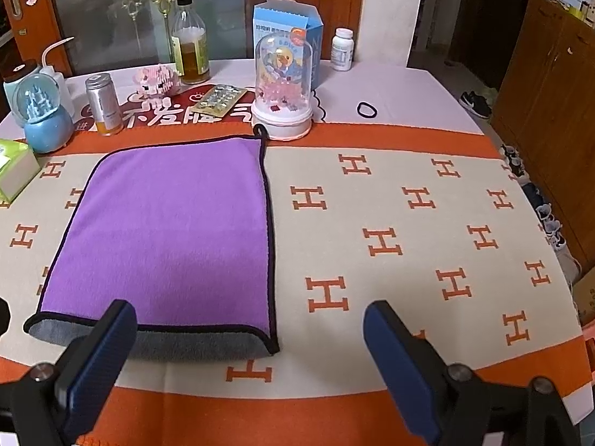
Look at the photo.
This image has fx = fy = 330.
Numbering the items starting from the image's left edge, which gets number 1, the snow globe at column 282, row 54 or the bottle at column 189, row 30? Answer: the bottle
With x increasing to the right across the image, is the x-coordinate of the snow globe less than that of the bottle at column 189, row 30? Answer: no
